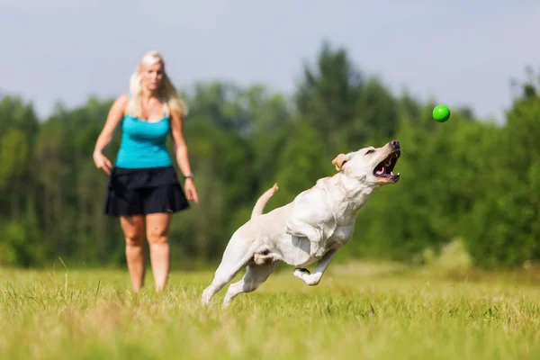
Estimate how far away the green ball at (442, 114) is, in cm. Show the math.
Opposite edges: (441, 104), (441, 122)
Actual size ≈ 17.2 cm
Size in the image = 122 - 104 = 18 px
Focal length ≈ 1470 px
Depth = focal length · actual size / size in the image = 1470 · 17.2 / 18 = 1404.7 cm
